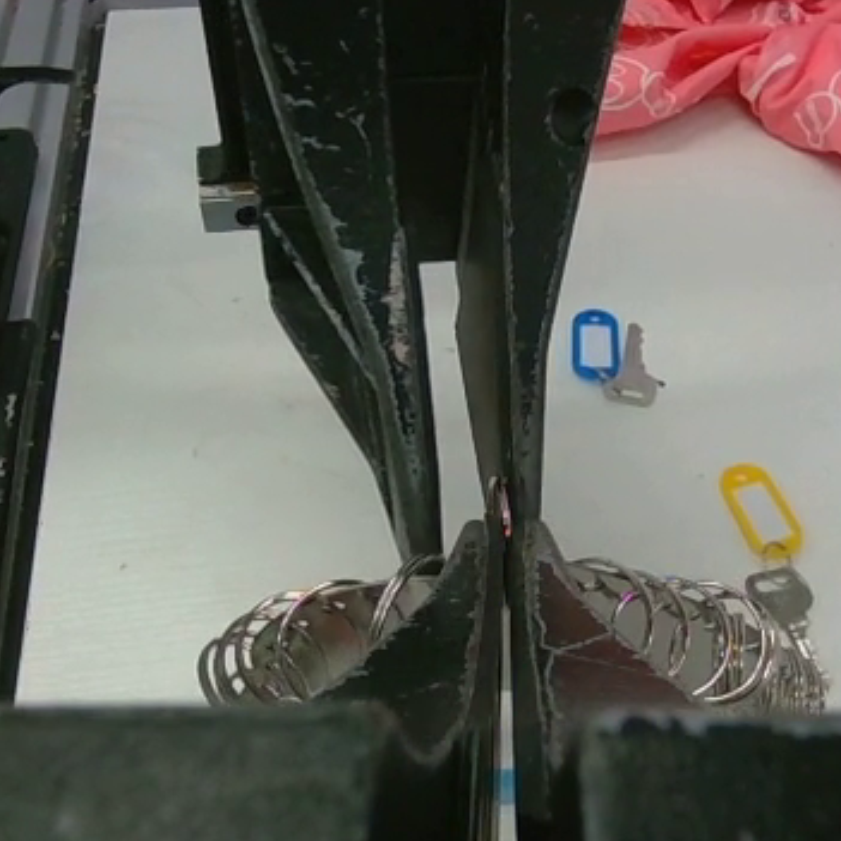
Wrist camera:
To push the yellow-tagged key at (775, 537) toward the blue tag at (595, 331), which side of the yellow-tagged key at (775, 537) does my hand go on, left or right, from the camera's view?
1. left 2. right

2. right

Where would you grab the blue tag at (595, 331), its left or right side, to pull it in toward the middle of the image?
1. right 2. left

2. left

